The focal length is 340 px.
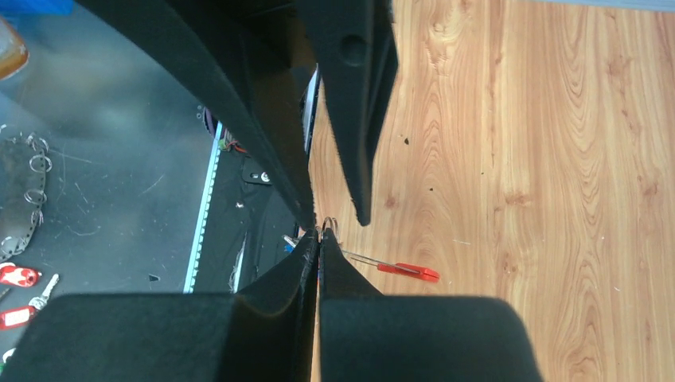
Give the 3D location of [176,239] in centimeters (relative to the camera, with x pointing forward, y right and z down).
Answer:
(44.1, -20.5, 6.6)

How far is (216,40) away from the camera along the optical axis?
98 millimetres

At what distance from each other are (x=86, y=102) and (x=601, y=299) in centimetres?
74.2

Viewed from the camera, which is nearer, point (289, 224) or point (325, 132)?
point (289, 224)

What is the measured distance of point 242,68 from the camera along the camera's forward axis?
110 mm

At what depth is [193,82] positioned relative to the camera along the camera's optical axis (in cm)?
10.5

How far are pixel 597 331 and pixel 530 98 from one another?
0.316 metres

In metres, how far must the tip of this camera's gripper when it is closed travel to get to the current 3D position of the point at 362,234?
0.301

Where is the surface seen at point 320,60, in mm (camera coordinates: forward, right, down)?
(99, -4, -37)

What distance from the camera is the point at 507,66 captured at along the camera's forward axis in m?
0.500

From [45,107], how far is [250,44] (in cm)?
53.6

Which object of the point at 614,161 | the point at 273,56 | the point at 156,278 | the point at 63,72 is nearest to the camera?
the point at 273,56

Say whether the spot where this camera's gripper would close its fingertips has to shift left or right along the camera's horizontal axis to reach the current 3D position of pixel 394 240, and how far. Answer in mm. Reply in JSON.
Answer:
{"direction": "right", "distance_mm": 83}

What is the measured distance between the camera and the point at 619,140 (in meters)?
0.472

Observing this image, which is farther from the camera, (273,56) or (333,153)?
(333,153)

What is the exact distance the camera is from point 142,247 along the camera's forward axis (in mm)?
439

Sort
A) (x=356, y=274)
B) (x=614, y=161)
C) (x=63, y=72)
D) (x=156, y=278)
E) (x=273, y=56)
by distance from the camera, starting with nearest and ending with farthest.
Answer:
(x=356, y=274)
(x=273, y=56)
(x=156, y=278)
(x=614, y=161)
(x=63, y=72)

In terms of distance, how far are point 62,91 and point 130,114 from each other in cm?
11.1

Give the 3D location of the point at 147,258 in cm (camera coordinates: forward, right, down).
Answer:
(43.6, -23.9, 8.9)

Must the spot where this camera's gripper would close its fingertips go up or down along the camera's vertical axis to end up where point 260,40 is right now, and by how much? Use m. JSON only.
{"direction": "up", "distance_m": 0.073}

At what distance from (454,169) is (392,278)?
0.551 feet

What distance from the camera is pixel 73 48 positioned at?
50.7 cm

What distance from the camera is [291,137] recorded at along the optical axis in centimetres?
14.2

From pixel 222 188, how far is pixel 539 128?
0.445m

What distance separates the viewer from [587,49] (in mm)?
505

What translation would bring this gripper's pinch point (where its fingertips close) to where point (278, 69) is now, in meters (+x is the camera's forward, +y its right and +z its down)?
(-0.011, -0.017, -0.068)

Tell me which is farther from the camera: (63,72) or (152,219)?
(63,72)
